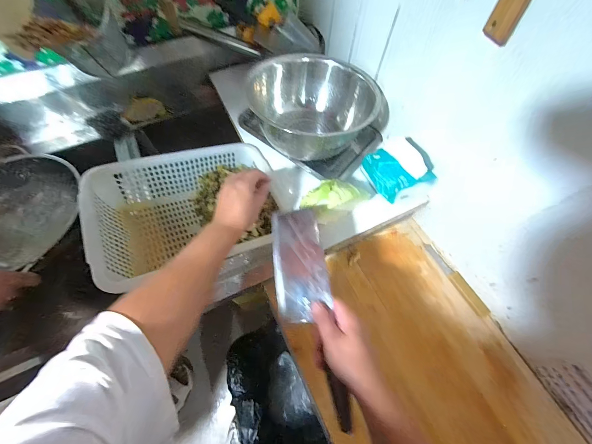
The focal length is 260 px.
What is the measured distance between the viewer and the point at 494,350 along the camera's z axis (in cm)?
50.1

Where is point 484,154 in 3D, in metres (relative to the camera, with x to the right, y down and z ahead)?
(0.299, -0.107, 0.409)

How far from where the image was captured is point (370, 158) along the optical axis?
1.728 feet

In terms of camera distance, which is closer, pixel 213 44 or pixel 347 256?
pixel 347 256

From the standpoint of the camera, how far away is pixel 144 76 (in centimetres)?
67.4

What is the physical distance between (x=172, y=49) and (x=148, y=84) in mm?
111

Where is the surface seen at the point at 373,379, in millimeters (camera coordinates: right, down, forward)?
(89, 180, 295)

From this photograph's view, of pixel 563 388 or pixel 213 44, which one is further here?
pixel 213 44

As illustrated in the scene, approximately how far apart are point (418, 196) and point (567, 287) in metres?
0.290

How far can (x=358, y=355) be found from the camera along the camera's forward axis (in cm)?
30.7

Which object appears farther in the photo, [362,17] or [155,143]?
[155,143]

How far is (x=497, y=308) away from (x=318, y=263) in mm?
395

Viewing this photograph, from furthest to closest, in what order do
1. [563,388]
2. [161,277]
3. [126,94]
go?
[126,94], [563,388], [161,277]

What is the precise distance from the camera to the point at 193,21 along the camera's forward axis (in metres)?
0.651

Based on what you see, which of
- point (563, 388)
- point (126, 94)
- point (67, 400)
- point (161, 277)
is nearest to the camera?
point (67, 400)

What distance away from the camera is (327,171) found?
0.575 m

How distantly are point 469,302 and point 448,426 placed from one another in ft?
0.741

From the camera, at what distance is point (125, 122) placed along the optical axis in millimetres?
673

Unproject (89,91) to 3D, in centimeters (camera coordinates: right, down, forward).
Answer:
(-51.4, -32.4, 64.6)

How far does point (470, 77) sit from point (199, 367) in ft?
4.304

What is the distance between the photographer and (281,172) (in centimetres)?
57.9

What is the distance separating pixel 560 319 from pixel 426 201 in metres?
0.302

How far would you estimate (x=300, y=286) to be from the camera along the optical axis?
375 mm
